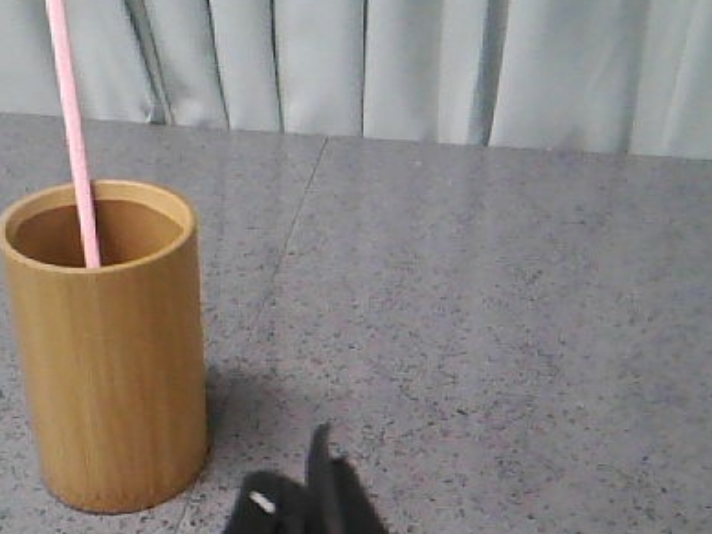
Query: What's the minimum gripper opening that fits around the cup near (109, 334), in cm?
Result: 7.6 centimeters
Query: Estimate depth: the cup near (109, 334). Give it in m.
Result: 0.355 meters
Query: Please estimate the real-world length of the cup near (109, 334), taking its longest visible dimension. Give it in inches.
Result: 5.8 inches
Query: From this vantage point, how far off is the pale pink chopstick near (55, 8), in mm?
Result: 365 millimeters
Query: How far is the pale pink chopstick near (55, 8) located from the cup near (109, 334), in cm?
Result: 13.3 centimeters
